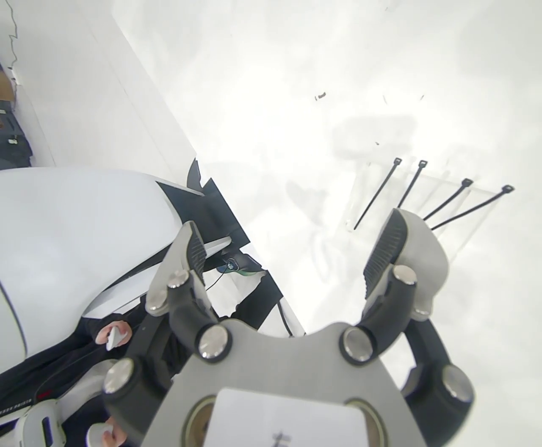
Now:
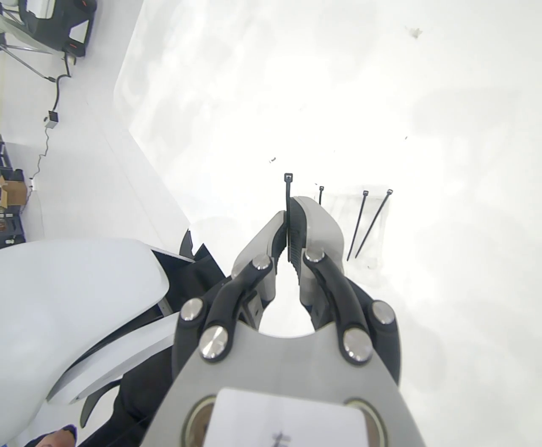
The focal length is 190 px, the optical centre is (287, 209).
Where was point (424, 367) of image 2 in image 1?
hidden
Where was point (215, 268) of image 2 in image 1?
[225, 205]
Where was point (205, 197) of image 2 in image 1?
[221, 134]
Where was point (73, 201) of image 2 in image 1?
[66, 105]
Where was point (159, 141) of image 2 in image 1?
[156, 39]
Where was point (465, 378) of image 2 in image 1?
[481, 370]
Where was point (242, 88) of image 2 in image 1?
out of view
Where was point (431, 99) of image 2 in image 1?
out of view
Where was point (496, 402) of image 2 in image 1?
[502, 393]
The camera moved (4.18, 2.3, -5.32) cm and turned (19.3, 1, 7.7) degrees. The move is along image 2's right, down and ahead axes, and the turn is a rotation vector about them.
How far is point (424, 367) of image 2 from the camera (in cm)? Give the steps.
In image 1: hidden, so can't triangulate
Estimated depth: about 20.4 cm
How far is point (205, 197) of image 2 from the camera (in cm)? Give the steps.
In image 1: (221, 134)
Lens distortion: small
Without the rotation = (221, 134) rotated by (-19.3, -1, -7.7) degrees = (217, 210)
Shift in y = 210 - 197 = 13 px
Pixels from centre = 210 - 209 = 1 px
Depth = (focal length * move down - pixels from centre * move ahead) / shift = (190 * 2.3 - 1 * (-5.32)) / 13 = (437 - (-5.32)) / 13 = 442.32 / 13 = 34.0 cm
